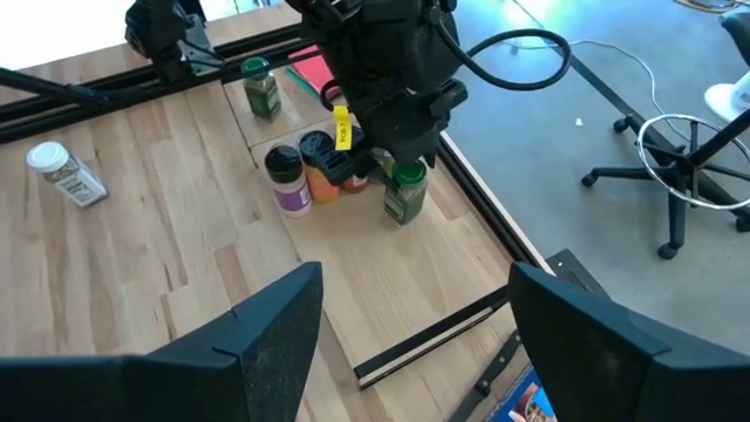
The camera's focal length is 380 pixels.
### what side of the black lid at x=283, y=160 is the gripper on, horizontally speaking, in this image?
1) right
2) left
1

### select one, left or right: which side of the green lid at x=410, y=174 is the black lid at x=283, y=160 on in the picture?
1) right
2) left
2

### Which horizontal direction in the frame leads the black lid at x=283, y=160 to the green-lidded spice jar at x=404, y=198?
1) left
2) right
2

